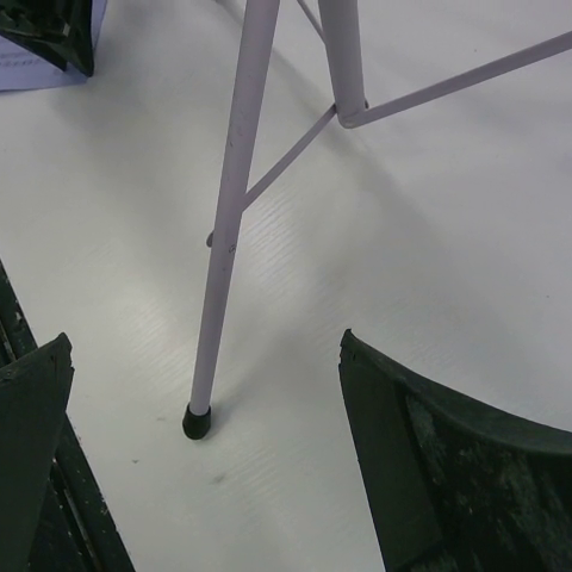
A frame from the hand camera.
[request] How much lateral travel brings the tool tip in line with the leg at pixel x=337, y=54? Answer in a sentence.
[reply] Relative to the jaws, the side-to-side position of the leg at pixel x=337, y=54 is 7.2cm right.
[request] From the tips of the fingers, how far forward along the approach axis is the leg at pixel x=337, y=54? Answer in a sentence.
[reply] The along-axis distance from the fingertips to the leg at pixel x=337, y=54 works out to 18.7cm.
